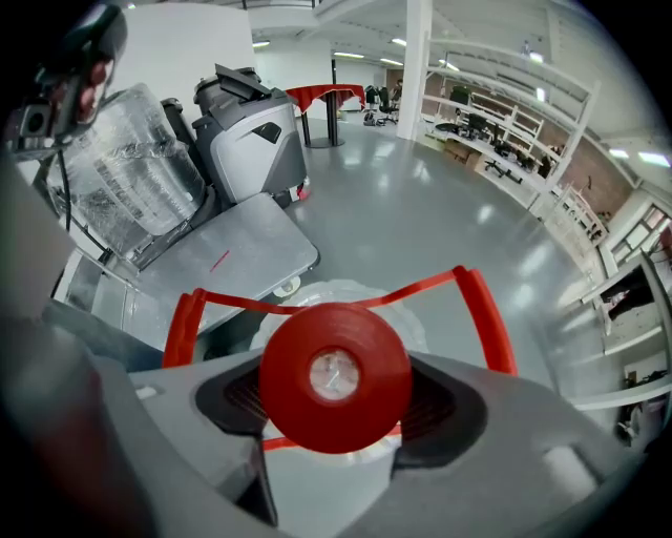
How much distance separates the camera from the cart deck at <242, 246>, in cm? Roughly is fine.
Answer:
About 60 cm.
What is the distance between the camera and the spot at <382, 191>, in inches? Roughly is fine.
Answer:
Its depth is about 43 in.
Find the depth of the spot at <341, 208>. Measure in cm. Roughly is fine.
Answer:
Maybe 99 cm.
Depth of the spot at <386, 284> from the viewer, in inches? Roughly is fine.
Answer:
Estimated at 27 in.
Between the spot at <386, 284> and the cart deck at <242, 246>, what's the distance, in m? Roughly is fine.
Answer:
Approximately 0.65 m.
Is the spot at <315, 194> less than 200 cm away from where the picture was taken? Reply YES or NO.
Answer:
YES
